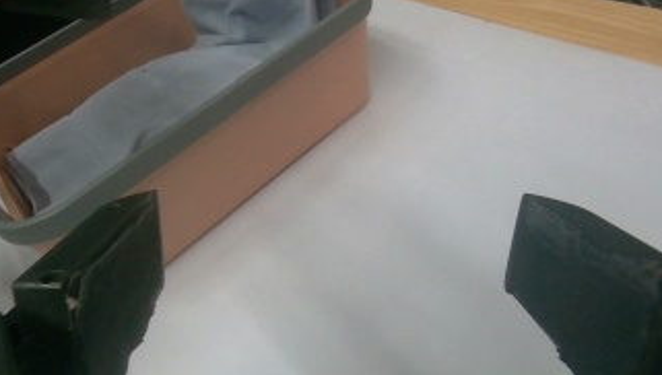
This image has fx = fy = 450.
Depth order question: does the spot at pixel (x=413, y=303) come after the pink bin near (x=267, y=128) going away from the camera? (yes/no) No.
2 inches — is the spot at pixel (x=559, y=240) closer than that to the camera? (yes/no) No.
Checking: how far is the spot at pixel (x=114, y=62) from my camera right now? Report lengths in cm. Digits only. 36.4
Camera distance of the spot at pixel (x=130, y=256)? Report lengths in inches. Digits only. 3.0
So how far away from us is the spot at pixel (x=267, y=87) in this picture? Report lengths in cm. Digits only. 25.3
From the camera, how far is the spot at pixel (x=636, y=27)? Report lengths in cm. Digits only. 37.7
